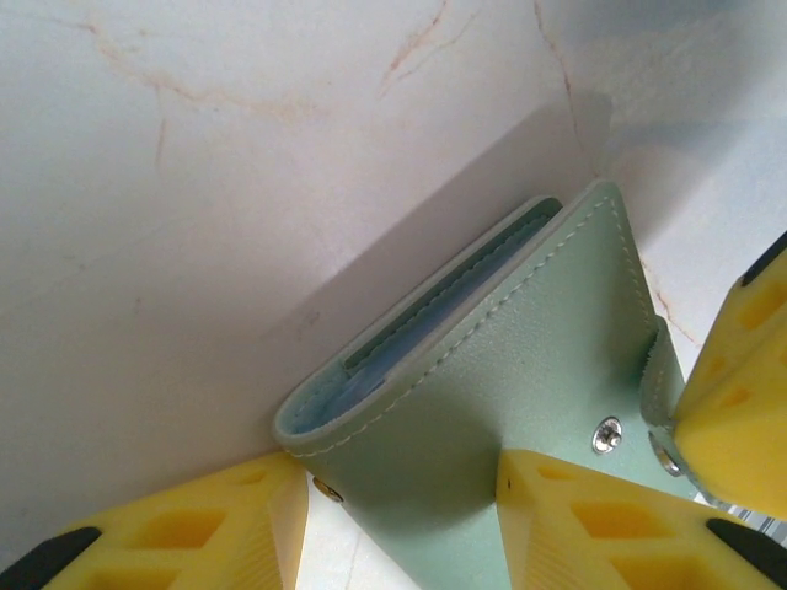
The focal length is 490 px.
What lateral and vertical jog brings the TCP onto the line toward the cover at pixel (517, 369)? [inches] Use a full sentence.

Centering the claw on the cover at pixel (517, 369) means moving it 0.8 inches right and 0.8 inches up.

If we only count the gripper's forward direction, how far is the cover at pixel (517, 369) from the fingertips? [inches] Use a full sentence.

In the pointing direction, the distance still to close between the jaws and the cover at pixel (517, 369) is 0.3 inches.

